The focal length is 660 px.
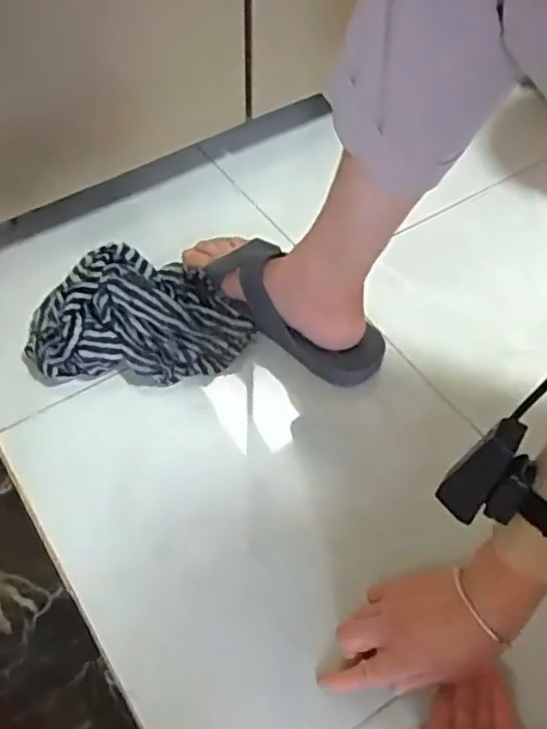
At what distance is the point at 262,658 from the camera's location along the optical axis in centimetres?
50.6

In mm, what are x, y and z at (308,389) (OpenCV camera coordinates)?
(34, 28, 660)

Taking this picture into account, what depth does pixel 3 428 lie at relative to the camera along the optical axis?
61.4 centimetres

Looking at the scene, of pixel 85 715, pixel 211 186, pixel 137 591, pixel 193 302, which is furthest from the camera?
pixel 211 186

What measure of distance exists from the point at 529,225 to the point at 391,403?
0.295 metres

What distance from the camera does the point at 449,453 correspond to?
0.609 metres

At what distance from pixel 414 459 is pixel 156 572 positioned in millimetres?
254

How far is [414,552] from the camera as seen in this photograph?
556 millimetres

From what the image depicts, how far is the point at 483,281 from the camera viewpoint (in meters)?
0.742

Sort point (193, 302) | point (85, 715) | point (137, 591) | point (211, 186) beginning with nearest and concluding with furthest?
point (85, 715) → point (137, 591) → point (193, 302) → point (211, 186)

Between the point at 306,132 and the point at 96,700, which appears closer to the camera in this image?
the point at 96,700

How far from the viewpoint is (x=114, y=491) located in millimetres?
582

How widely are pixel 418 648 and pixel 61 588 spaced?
0.963 feet

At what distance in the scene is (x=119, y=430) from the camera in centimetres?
62.0

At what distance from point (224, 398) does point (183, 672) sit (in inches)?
10.38

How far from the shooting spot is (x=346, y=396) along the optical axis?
25.94 inches

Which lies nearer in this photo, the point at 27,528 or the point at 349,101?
the point at 349,101

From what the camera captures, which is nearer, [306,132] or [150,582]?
[150,582]

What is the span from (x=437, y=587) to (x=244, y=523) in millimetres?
176

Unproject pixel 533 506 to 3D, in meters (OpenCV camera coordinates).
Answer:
(0.156, 0.087, 0.398)

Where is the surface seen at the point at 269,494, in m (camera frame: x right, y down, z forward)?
(-0.004, 0.122, 0.595)

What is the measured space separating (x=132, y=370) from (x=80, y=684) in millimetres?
294

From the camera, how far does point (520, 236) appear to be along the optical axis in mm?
774
